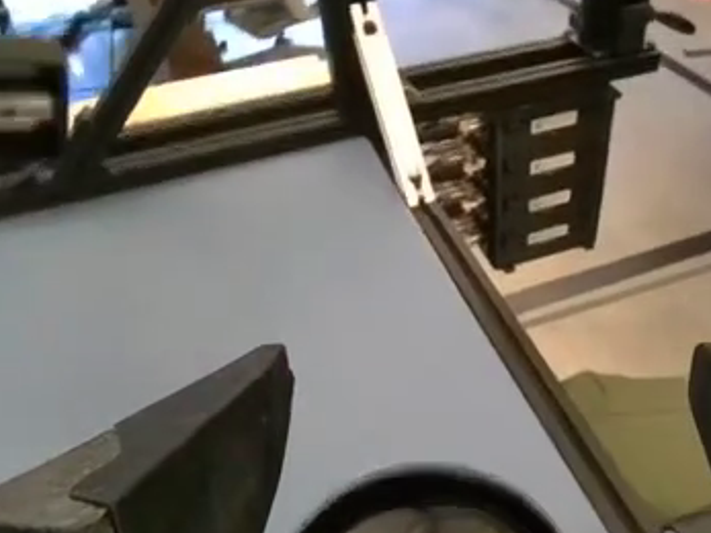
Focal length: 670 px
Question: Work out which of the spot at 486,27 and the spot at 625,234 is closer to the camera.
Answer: spot at 625,234

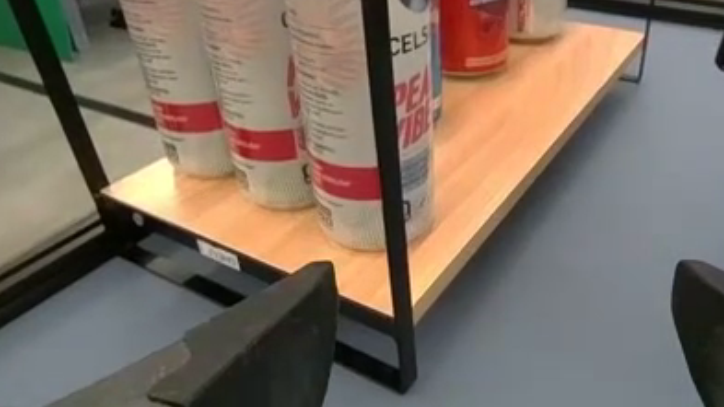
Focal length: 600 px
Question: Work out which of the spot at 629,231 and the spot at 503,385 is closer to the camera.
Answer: spot at 503,385

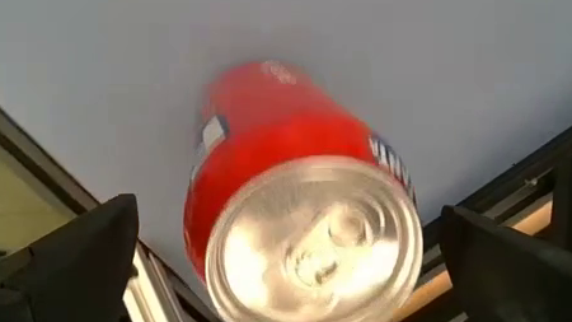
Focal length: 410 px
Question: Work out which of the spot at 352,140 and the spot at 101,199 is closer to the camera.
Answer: spot at 352,140

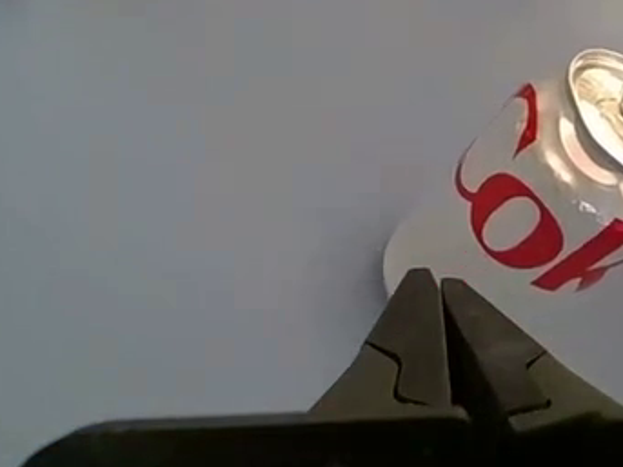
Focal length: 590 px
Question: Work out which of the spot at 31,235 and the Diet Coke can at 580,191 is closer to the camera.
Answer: Diet Coke can at 580,191

